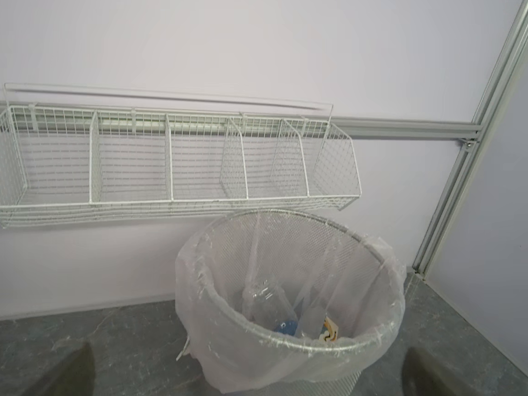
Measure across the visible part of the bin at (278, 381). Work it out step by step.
Real size ≈ 21.3 cm
Edge pixels: (188, 339), (391, 344)
Apparent size = sqrt((391 - 188)^2 + (344 - 339)^2) = 203 px
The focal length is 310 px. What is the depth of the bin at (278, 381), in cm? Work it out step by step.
Depth = focal length * real size / apparent size = 310 * 21.3 / 203 = 32.5 cm
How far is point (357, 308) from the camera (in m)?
0.463
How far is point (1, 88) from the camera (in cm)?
47.3
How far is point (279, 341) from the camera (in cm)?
29.6
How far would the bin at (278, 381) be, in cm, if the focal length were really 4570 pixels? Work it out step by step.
Depth = focal length * real size / apparent size = 4570 * 21.3 / 203 = 479.5 cm
